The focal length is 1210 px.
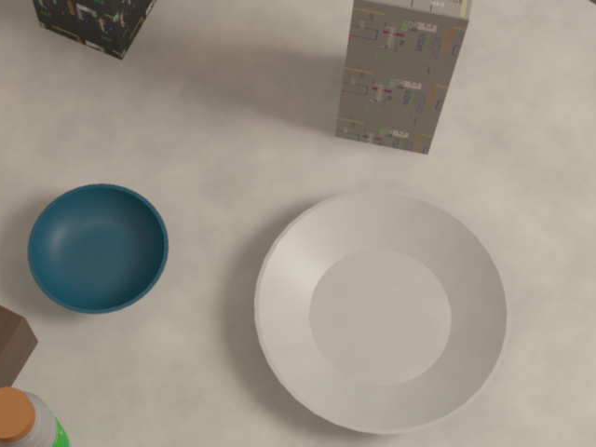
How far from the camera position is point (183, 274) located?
0.857 meters

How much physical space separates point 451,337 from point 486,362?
0.112ft

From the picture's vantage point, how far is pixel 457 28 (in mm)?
736

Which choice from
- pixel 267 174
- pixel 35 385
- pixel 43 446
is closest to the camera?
pixel 43 446

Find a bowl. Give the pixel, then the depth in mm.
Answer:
[98,249], 858 mm

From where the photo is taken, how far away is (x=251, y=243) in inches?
34.17

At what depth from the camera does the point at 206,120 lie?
90.4 centimetres

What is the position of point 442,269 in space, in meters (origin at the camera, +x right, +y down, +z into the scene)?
(0.103, 0.033, 0.858)

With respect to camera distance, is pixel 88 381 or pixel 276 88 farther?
pixel 276 88

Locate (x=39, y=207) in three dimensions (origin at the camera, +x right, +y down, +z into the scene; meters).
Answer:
(-0.187, -0.012, 0.873)

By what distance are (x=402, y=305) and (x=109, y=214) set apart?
8.64 inches

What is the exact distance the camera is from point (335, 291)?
0.852 m

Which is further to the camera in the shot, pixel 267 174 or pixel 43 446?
pixel 267 174

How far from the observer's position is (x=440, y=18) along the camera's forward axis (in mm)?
730

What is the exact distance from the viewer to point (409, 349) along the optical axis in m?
0.837

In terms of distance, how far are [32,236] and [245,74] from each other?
0.207 m

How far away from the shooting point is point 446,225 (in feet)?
2.812

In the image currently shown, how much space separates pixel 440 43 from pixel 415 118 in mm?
104

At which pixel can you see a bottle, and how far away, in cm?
[19,421], 69.4 cm
